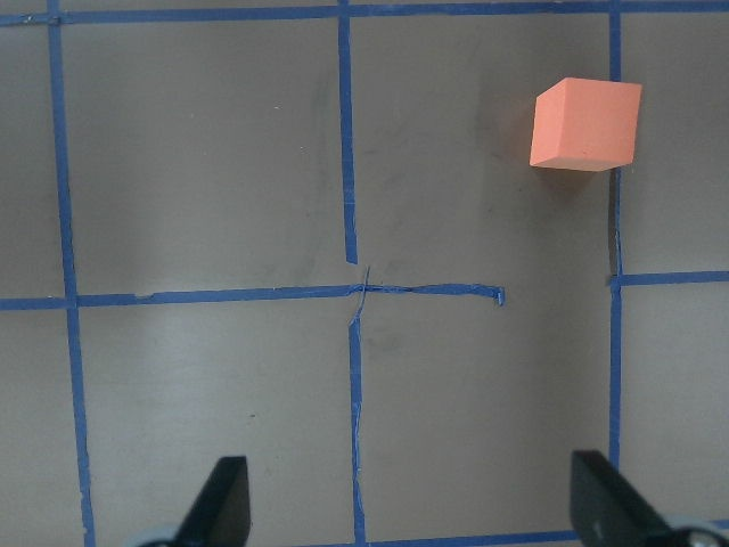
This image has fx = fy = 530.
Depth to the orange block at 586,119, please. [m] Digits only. 0.396
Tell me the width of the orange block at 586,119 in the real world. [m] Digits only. 0.078
